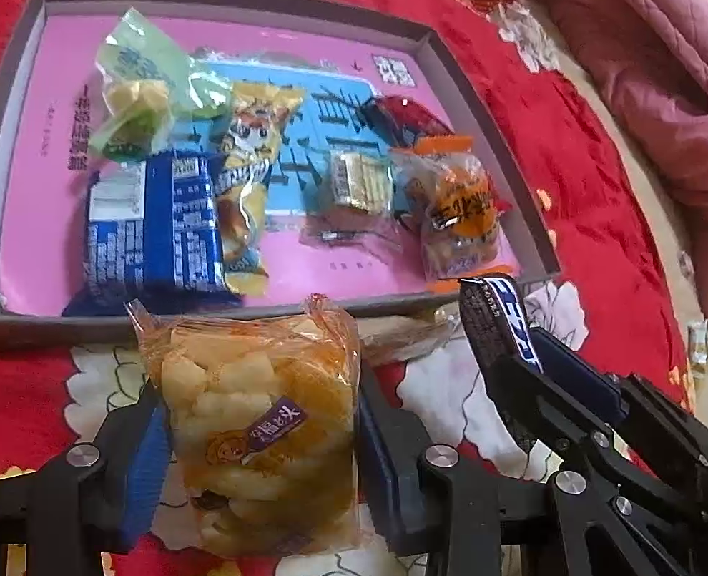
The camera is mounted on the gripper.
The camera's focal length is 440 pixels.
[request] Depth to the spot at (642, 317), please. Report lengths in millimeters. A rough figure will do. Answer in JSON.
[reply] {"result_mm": 342}
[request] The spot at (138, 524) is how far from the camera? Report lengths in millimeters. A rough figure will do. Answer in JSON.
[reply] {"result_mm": 68}
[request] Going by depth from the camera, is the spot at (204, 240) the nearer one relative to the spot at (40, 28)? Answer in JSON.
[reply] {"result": true}
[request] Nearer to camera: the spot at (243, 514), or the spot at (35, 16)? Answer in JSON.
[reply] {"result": "spot at (243, 514)"}
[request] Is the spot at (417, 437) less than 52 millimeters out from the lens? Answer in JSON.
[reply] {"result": false}
